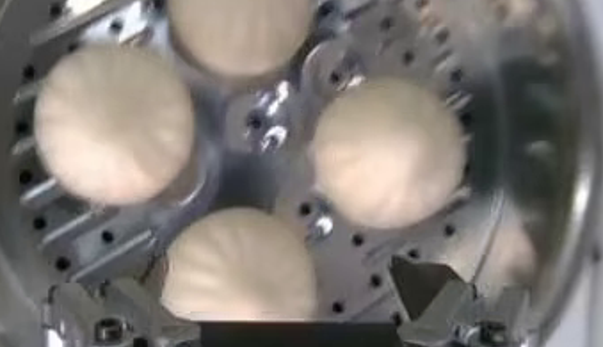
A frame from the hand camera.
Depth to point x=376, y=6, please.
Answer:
32.2 cm
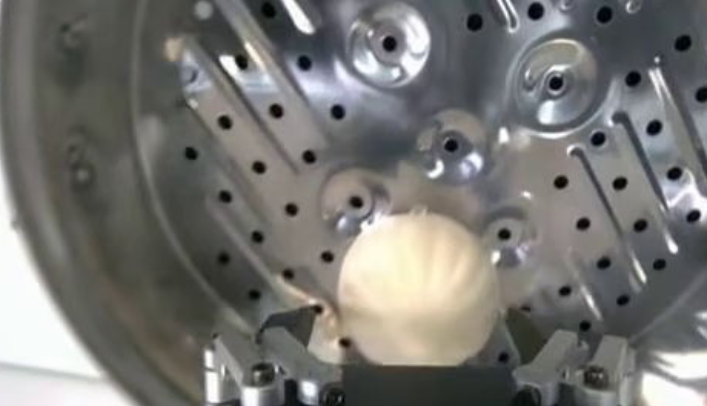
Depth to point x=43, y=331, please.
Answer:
47.7 cm
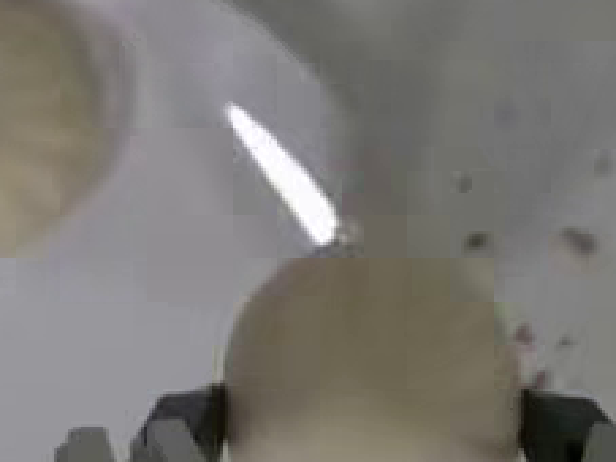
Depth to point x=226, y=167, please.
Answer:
33.9 cm
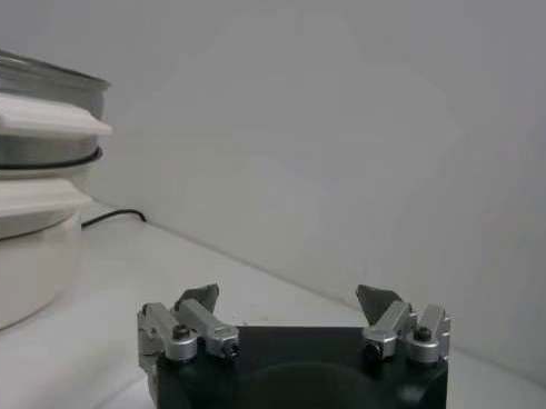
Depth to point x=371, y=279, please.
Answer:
52.0 cm
